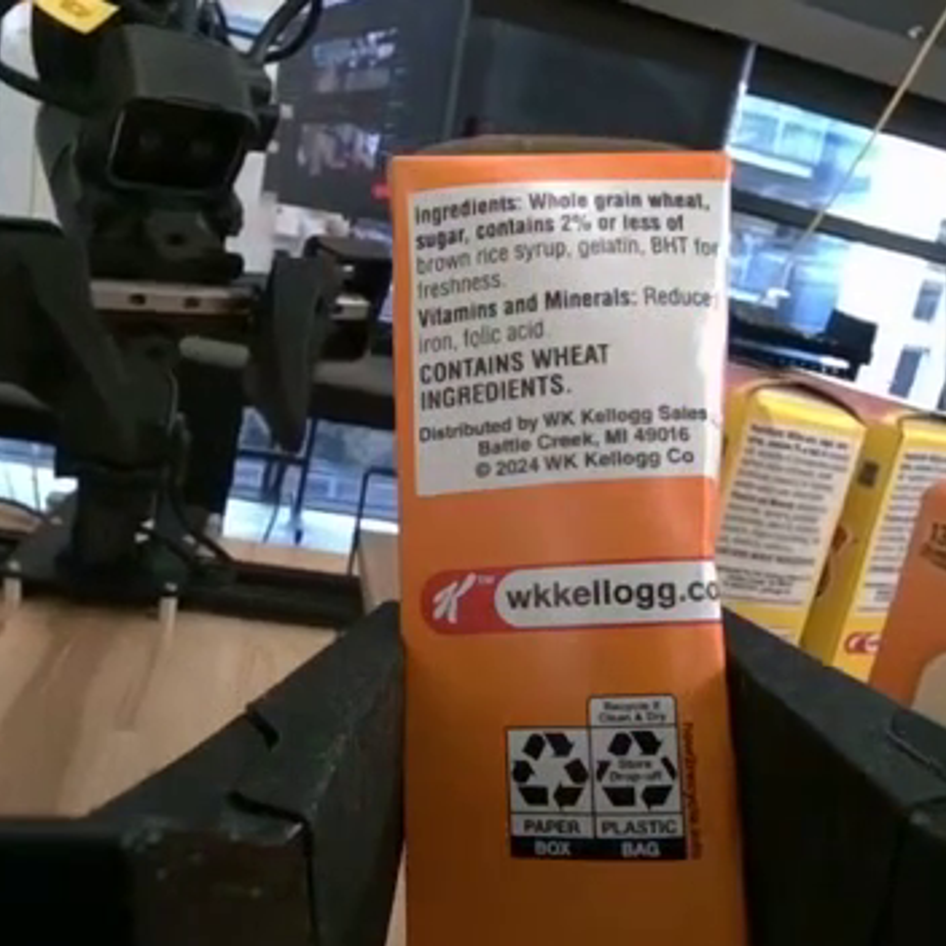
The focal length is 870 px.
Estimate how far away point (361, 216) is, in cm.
115.9
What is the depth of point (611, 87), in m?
3.327
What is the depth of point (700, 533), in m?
0.088
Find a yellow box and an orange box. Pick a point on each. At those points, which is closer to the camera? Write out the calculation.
Yellow box: pixel (794, 428), depth ≈ 23.1 cm
Orange box: pixel (560, 245), depth ≈ 9.2 cm
Depths: 9.2 < 23.1
Answer: orange box
